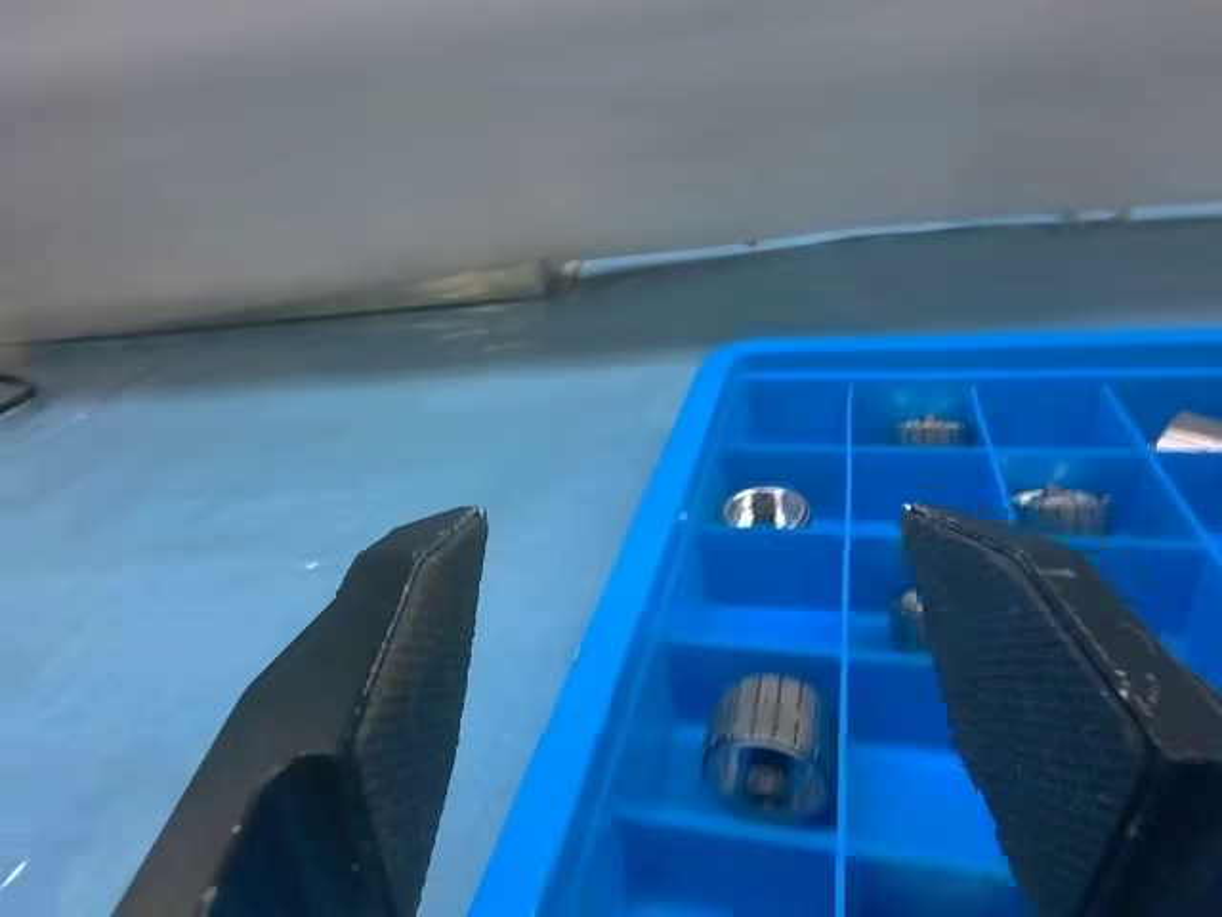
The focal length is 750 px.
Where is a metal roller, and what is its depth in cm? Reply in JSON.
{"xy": [770, 755], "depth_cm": 18.5}
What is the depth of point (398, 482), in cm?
39.5
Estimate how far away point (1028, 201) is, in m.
0.578
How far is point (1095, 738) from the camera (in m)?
0.064
